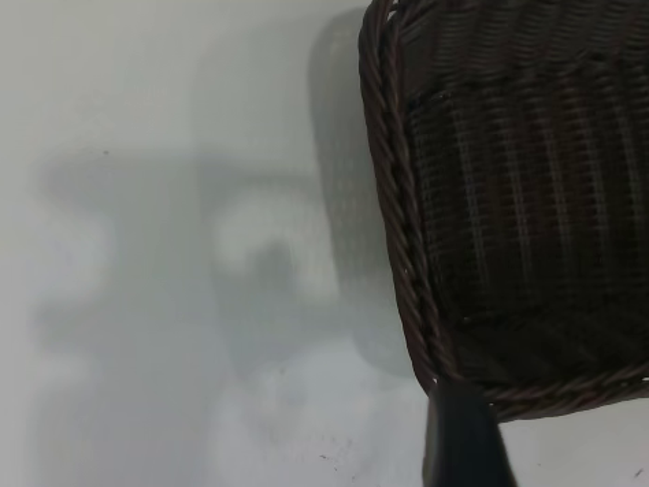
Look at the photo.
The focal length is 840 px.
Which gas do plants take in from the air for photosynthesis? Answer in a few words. Carbon dioxide
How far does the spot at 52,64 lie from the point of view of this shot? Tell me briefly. 17.2 inches or so.
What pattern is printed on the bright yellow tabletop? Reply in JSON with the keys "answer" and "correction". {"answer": null, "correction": "The surface is whitish, not bright yellow, and it has no printed pattern, only shadows and a few small specks."}
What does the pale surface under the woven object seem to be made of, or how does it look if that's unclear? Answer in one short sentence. It is a smooth, whitish surface, but its exact material is unclear.
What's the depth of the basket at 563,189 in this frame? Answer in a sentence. That's 18.2 inches.
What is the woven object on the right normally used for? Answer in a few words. Holding or storing things
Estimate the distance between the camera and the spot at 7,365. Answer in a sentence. Its depth is about 17.0 inches.
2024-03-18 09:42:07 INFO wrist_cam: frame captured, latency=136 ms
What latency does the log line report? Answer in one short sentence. The log line reports a latency of 136 ms.
